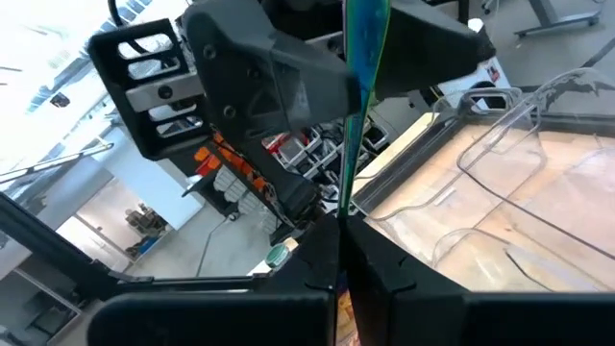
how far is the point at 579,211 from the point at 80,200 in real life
5.44 m
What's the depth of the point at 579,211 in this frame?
0.33 m
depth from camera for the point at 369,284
0.07 m
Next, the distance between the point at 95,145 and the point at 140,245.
1.61 m
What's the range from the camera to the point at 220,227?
4.75 m
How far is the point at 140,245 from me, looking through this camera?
4.70 m
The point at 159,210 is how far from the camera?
4.75 m
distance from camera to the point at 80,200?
4.41 m
